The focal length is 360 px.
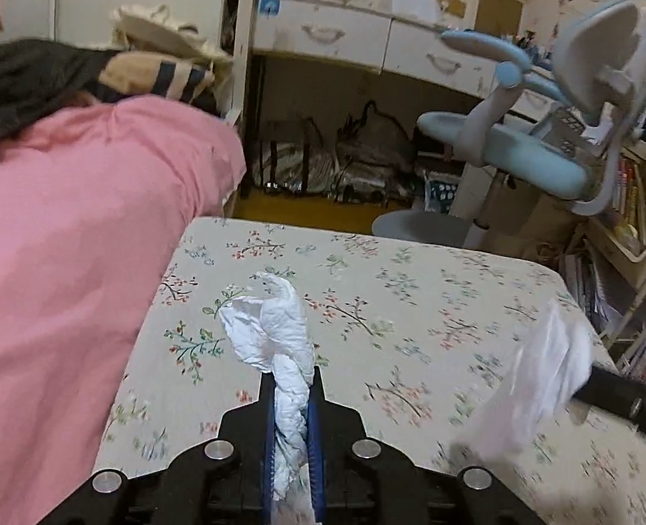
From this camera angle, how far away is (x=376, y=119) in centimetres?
152.8

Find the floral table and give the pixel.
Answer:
(434, 317)

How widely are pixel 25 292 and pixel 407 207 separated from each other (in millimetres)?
1500

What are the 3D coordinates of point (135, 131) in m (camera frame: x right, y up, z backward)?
(-0.264, 0.194, -0.448)

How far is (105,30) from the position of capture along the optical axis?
30.76 inches

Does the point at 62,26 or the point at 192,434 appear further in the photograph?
the point at 62,26

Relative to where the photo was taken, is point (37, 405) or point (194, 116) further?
point (194, 116)

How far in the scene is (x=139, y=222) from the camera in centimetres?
32.0

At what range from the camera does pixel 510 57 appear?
48.0 cm

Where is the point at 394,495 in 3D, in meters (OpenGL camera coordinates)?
(0.016, -0.046, -0.061)

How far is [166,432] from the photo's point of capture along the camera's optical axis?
18.3 cm

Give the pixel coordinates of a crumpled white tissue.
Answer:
(281,329)

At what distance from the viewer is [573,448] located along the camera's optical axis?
0.724 ft

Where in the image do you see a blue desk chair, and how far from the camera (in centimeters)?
[522,158], 59.3 centimeters

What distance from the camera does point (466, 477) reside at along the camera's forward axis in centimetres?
6.5

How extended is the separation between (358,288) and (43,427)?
28.0 cm

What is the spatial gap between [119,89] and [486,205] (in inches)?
33.71

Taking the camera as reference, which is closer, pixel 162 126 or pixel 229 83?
pixel 162 126

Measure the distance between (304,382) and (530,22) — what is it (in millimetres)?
2030

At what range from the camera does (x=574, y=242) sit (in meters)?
0.88
